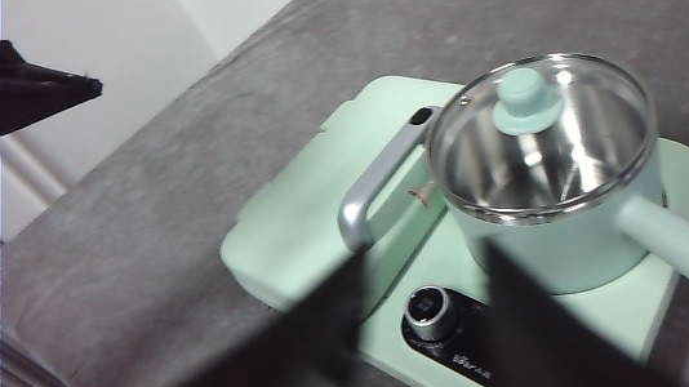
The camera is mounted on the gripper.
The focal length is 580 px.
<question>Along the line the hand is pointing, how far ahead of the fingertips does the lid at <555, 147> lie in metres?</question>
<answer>0.242</answer>
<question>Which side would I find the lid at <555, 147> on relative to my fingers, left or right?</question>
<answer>right</answer>
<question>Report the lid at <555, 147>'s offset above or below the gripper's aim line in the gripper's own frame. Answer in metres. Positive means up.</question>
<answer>-0.082</answer>
